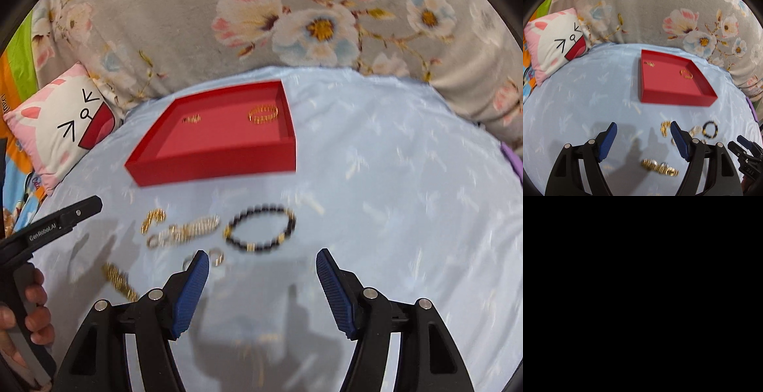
Comparing the grey flowered blanket at [643, 19] with the red tray at [677, 99], the nearer to the camera is the red tray.
Comparing how far the spot at [615, 88] and the spot at [634, 109] are from the camera, the nearer is the spot at [634, 109].
The camera is separated from the spot at [709, 120] by 0.220 m.
The spot at [682, 70] is more remote from the camera than the spot at [672, 155] by 0.217 m.
The range from the camera to the spot at [604, 121] is 0.177 m.
From the lens, the spot at [575, 103] is about 0.188 m away.
The straight-line distance between the grey flowered blanket at [643, 19] and the spot at [615, 88] is 0.379 m.
The 3D distance between the red tray at [677, 99] and the spot at [709, 120] comes to 0.130 m.
